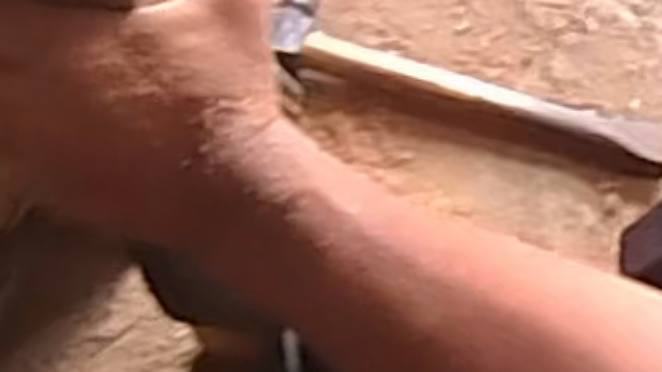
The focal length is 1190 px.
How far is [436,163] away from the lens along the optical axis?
2.273ft

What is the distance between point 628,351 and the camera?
0.890 ft

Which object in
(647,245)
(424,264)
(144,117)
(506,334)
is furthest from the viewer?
(647,245)

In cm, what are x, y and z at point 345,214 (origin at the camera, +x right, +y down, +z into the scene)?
(0.4, 0.8, 35.5)

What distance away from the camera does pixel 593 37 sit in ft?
2.475

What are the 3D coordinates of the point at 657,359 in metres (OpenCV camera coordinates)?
(0.073, 0.039, 0.267)

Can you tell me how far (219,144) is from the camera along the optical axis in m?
0.398

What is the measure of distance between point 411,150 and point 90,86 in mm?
337

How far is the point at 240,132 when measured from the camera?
1.310ft

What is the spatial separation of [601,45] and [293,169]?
0.423 m

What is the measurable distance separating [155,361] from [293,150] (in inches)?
10.24

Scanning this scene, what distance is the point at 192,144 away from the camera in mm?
398

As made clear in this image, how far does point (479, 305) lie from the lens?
0.988ft

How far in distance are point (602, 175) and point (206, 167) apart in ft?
1.183

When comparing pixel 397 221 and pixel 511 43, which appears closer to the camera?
pixel 397 221

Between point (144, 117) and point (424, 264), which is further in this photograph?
point (144, 117)

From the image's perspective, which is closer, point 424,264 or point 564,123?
point 424,264

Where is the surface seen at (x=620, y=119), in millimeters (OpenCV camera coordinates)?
(174, -40, 711)

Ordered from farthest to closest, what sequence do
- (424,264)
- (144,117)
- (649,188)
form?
(649,188) > (144,117) > (424,264)

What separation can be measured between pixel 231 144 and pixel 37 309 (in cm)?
28.0

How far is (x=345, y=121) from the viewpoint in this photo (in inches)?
27.58

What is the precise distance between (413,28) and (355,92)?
0.245ft

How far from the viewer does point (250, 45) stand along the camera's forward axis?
0.406 m
